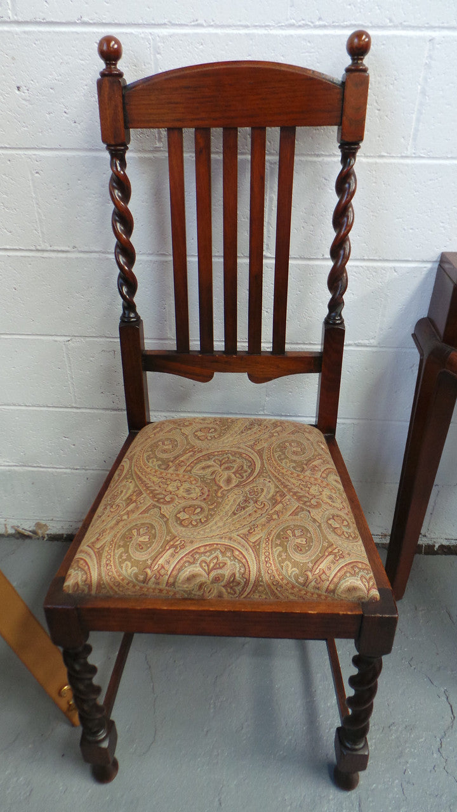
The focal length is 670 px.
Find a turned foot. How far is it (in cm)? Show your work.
Pixel: (91, 715)
Opposite edges: (75, 649), (107, 781)
Apparent size = √((107 - 75)² + (781 - 649)²) = 136 px
Physical size ≈ 21.1 cm
Depth = focal length · physical size / apparent size = 670 · 21.1 / 136 = 103.9 cm
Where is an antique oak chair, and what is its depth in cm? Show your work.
Pixel: (228, 474)
Opposite edges: (114, 776), (233, 65)
Apparent size = √((233 - 114)² + (776 - 65)²) = 721 px
Physical size ≈ 107.6 cm
Depth = focal length · physical size / apparent size = 670 · 107.6 / 721 = 100.0 cm
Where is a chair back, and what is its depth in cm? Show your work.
Pixel: (231, 112)
Opposite edges: (228, 368), (237, 63)
Apparent size = √((237 - 228)² + (368 - 63)²) = 305 px
Physical size ≈ 47.8 cm
Depth = focal length · physical size / apparent size = 670 · 47.8 / 305 = 105.0 cm
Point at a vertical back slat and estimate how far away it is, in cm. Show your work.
Pixel: (282, 234)
Opposite edges: (277, 353), (287, 127)
Apparent size = √((287 - 277)² + (353 - 127)²) = 226 px
Physical size ≈ 36.4 cm
Depth = focal length · physical size / apparent size = 670 · 36.4 / 226 = 107.9 cm
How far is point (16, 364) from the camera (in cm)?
138.2
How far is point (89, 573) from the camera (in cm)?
91.3
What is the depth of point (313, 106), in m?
1.005
